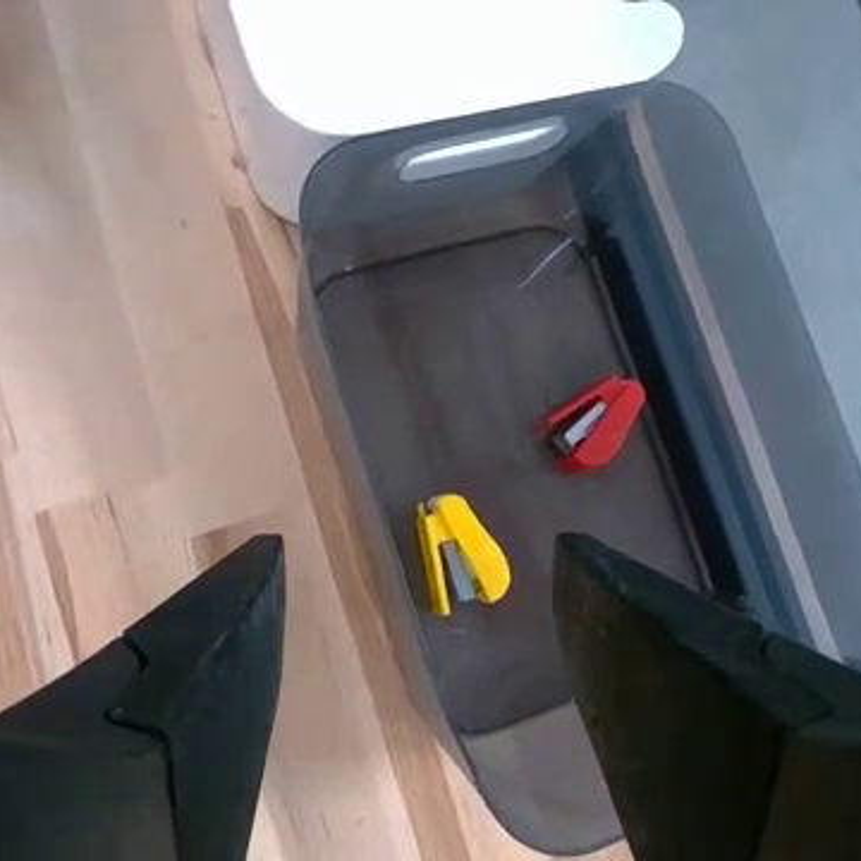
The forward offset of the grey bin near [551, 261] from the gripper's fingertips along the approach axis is 21.3cm.
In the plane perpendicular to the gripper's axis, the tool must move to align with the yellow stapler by 2.6cm right and 7.7cm down.
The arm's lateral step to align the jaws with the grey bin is 6.6cm right.
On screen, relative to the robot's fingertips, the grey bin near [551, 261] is higher.
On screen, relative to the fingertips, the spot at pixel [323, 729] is lower.
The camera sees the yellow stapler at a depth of 25.9cm.
